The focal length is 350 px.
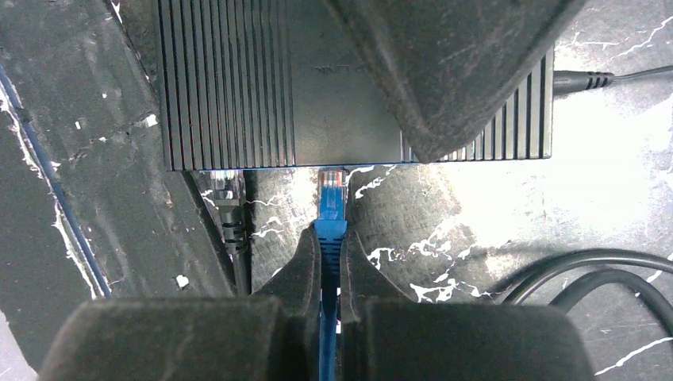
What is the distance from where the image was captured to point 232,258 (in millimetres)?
159

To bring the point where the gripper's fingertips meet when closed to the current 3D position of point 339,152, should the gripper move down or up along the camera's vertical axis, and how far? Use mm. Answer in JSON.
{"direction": "up", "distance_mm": 33}

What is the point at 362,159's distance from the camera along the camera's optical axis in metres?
0.127

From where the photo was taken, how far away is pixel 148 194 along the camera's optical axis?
0.536 ft

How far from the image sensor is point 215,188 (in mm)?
150

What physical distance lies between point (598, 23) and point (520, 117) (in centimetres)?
6.1

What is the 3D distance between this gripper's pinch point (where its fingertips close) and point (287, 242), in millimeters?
17

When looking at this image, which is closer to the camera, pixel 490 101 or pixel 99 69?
pixel 490 101

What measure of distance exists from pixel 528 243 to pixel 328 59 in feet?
0.365

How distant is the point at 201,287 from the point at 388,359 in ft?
0.508

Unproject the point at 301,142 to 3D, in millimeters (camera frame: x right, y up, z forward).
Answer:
(-13, 19, 127)

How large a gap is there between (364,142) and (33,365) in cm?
20.4

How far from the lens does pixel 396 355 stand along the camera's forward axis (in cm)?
3.1

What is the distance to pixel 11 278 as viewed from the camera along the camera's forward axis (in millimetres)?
172

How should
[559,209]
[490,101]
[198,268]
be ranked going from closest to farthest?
[490,101], [559,209], [198,268]

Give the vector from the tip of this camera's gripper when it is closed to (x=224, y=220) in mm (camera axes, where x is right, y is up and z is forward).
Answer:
(-41, 6, 2)

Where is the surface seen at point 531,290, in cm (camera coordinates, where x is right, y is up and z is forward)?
(8.3, -4.1, 14.6)

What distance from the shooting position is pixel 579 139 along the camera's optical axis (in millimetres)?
139

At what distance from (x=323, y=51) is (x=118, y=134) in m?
0.108

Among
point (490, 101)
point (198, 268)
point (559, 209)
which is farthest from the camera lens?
point (198, 268)

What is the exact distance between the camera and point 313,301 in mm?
76

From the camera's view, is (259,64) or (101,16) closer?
(259,64)

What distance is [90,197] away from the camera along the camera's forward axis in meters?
0.166

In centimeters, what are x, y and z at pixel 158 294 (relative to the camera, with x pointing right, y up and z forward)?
(-8.8, -5.0, 16.8)

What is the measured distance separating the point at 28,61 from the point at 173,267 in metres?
0.119

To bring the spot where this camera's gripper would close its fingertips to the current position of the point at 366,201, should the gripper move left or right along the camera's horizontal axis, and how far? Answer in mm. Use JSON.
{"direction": "right", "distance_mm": 21}

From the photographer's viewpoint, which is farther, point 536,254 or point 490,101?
point 536,254
